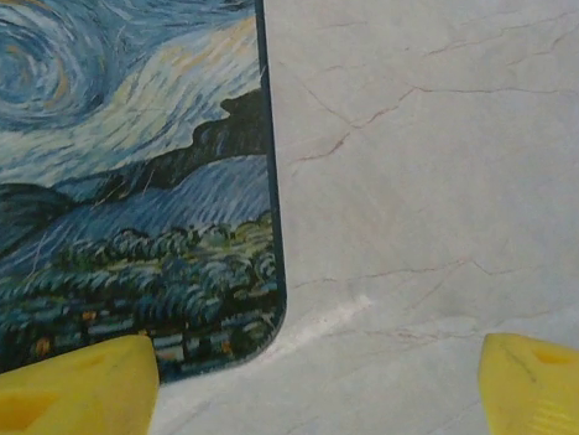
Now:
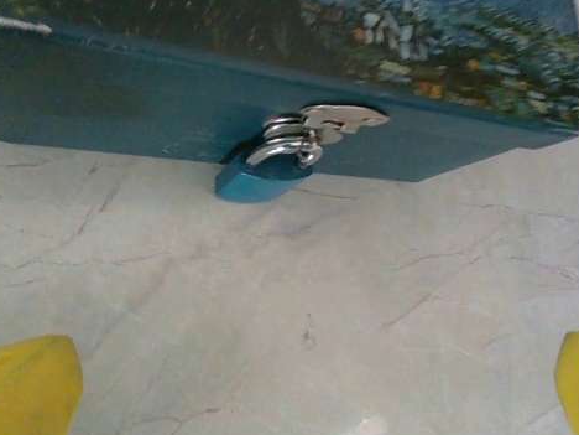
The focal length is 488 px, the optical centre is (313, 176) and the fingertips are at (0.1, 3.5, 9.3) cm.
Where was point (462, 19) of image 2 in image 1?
[21, 287]
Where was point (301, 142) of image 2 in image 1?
out of view
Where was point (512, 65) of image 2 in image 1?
[122, 315]
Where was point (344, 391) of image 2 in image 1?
out of view
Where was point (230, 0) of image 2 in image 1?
out of view
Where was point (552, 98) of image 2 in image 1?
[200, 332]
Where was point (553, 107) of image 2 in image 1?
[200, 343]
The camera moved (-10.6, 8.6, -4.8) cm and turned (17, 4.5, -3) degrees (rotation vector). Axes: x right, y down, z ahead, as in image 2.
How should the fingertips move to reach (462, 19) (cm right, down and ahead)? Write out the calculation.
Same point in image 1: (21, 287)
Lens distortion: small
Corrected for the turn = (21, 287) rotated by (-17, -4.5, 3) degrees = (-85, 447)
Shift in x = -85 - 462 = -547 px
Pixels from centre = -85 - 313 = -398 px
Depth = (focal length * move right - pixels from centre * move ahead) / shift = (488 * (-10.6) - (-398) * (-4.8)) / (-547) = (-5172.8 - 1910.4) / (-547) = -7083.2 / (-547) = 12.9 cm
Right of the camera = (x - centre x) * depth / focal length = (462 - 313) * 12.9 / 488 = 3.9 cm
Down from the camera = (y - centre y) * depth / focal length = (19 - 176) * 12.9 / 488 = -4.2 cm
From the fingertips = (right, down, depth) - fingertips = (3.9, -4.2, 12.9) - (0.1, 3.5, 9.3) = (3.8, -7.7, 3.6) cm
Between the fingers? no
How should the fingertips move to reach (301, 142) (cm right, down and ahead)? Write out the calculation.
Same point in image 1: out of view, so can't triangulate
Depth by eye: about 13.2 cm
Right of the camera = (x - centre x) * depth / focal length = (301 - 313) * 13.2 / 488 = -0.3 cm
Down from the camera = (y - centre y) * depth / focal length = (142 - 176) * 13.2 / 488 = -0.9 cm
From the fingertips = (right, down, depth) - fingertips = (-0.3, -0.9, 13.2) - (0.1, 3.5, 9.3) = (-0.4, -4.4, 3.9) cm
Between the fingers? no
